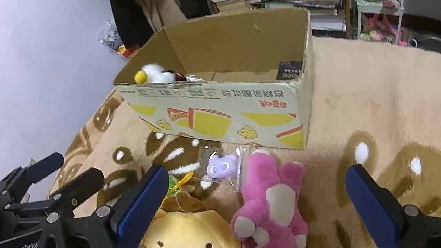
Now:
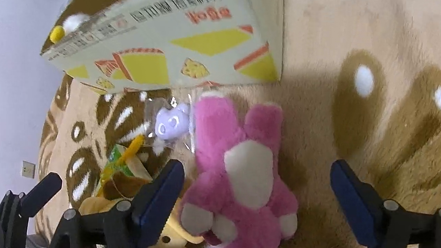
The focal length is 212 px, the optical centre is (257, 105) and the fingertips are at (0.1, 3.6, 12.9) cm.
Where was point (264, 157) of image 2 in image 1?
[290, 195]
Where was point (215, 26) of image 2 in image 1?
[274, 110]
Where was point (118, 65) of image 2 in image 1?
[188, 116]
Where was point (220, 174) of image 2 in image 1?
[263, 202]
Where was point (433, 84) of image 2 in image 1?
[410, 156]
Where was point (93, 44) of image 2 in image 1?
[176, 97]
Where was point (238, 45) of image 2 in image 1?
[284, 123]
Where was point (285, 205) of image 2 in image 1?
[300, 228]
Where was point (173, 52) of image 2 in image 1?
[238, 119]
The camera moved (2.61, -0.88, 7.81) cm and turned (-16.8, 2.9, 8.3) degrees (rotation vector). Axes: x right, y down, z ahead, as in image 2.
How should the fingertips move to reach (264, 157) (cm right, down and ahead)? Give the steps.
Match in image 1: (290, 195)
Lens distortion: too large to triangulate
Depth by eye ≈ 13.0 cm
Right of the camera = (x − centre x) × depth / focal length = (264 − 257) × 13.0 / 212 = 0.4 cm
Down from the camera = (y − centre y) × depth / focal length = (157 − 105) × 13.0 / 212 = 3.2 cm
From the fingertips = (right, down, depth) − fingertips = (0.4, 3.2, 13.0) − (0.1, 3.6, 12.9) = (0.3, -0.4, 0.1) cm
Between the fingers? yes
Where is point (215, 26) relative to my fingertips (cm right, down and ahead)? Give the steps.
Match in image 1: (274, 110)
Lens distortion: small
Corrected for the turn = (274, 110) rotated by (16.8, -2.9, -8.3) degrees = (260, 45)
Parallax in x = 260 − 215 = 45 px
Pixels from centre = 260 − 257 = 3 px
Depth = (focal length × move right − pixels from centre × move ahead) / parallax = (212 × 2.61 − 3 × 7.81) / 45 = (553.32 − 23.43) / 45 = 529.89 / 45 = 11.8 cm
Right of the camera ≈ -2.5 cm
Down from the camera ≈ -4.7 cm
From the fingertips = (right, down, depth) − fingertips = (-2.5, -4.7, 11.8) − (0.1, 3.6, 12.9) = (-2.6, -8.3, -1.1) cm
Between the fingers? no
